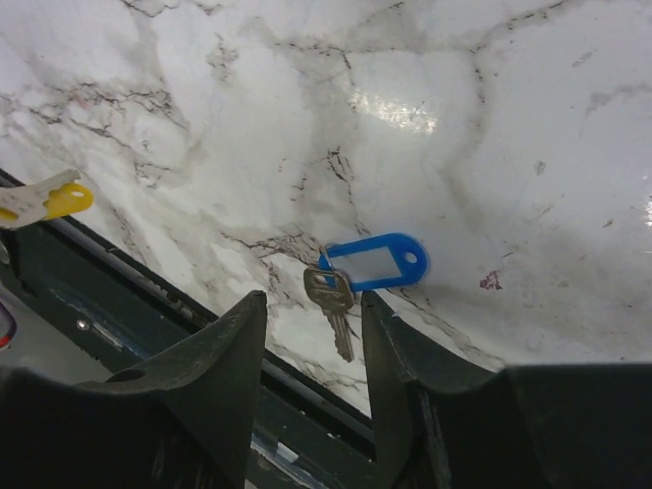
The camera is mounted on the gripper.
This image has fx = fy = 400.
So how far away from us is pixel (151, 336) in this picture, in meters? around 0.293 meters
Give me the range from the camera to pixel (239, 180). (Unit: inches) around 7.0 inches
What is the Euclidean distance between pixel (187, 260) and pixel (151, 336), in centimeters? around 10.3 centimeters
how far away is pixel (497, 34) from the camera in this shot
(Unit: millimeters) around 107 millimeters
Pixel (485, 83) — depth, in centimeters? around 11.3 centimeters
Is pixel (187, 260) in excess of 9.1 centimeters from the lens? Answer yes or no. yes
